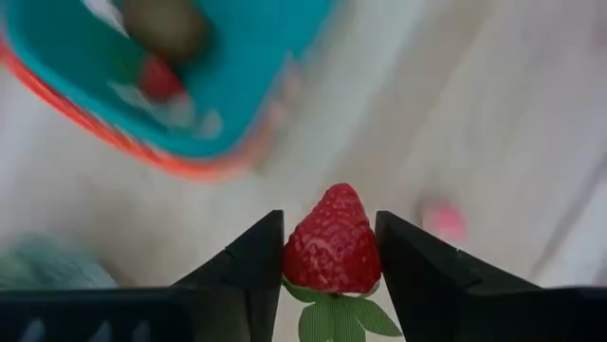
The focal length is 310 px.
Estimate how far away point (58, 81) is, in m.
0.170
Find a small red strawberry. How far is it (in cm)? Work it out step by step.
Position in the image: (329, 252)
Edges: (289, 238), (374, 238)
Apparent size = 374 - 289 = 85 px
Physical size ≈ 2.6 cm
Distance from the camera = focal length * physical size / apparent size = 310 * 2.6 / 85 = 9.5 cm
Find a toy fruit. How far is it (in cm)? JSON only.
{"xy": [167, 25], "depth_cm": 20.8}
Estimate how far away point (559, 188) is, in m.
0.248
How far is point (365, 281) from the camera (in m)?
0.089
